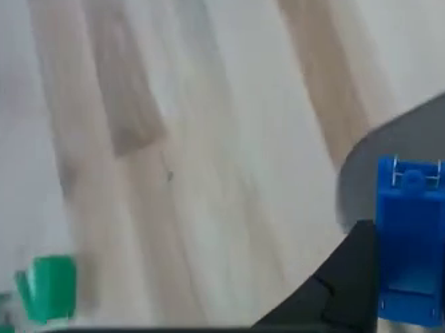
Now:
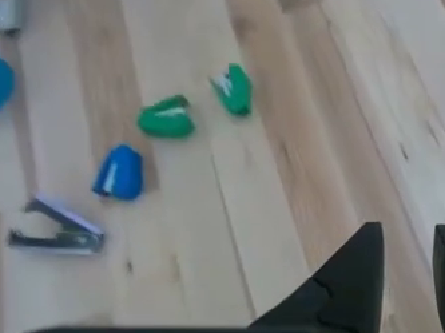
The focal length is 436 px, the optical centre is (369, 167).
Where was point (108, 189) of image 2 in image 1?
out of view
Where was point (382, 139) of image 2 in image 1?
out of view
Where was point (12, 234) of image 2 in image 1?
out of view
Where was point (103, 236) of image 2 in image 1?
out of view
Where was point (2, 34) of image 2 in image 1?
out of view
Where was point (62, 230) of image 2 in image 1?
out of view
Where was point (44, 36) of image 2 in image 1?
out of view
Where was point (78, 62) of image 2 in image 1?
out of view
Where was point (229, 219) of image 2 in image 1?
out of view
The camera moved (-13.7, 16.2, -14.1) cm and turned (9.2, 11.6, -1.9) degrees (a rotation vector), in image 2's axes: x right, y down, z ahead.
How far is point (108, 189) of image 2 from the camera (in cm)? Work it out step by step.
Match in image 1: out of view, so can't triangulate
Estimated depth: about 31.3 cm
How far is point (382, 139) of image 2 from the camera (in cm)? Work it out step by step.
Match in image 1: out of view, so can't triangulate
Estimated depth: about 33.4 cm
